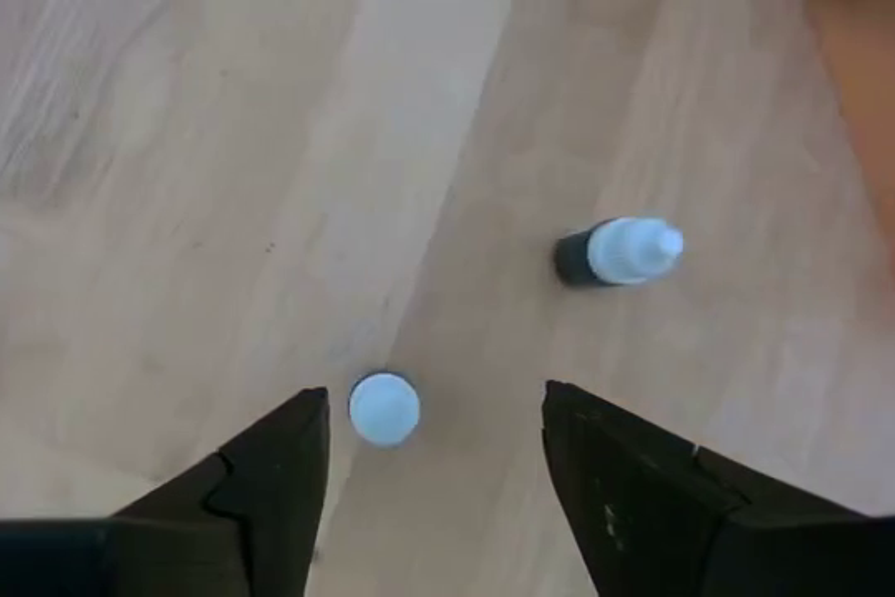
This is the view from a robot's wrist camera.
Q1. How wide is the pale-capped bottle, so I know how far to open the claw (mm)? Answer in a sentence.
A1. It's about 19mm across.

Q2. Camera distance of the pale-capped bottle (mm)? Tell me briefly.
A2. 136mm or so.

